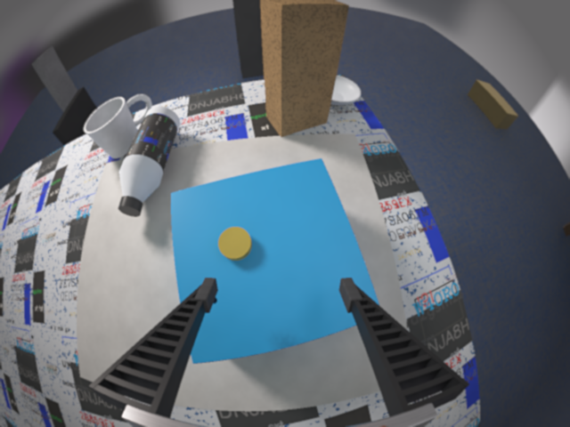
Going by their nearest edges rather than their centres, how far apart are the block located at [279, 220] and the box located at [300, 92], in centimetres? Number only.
10
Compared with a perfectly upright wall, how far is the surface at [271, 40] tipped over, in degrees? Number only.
0
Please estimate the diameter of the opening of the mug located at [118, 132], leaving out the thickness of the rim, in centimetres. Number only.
7
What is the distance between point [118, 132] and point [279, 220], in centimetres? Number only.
29
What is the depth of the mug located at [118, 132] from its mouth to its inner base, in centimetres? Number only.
7
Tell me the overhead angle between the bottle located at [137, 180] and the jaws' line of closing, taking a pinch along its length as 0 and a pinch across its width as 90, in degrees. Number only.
90
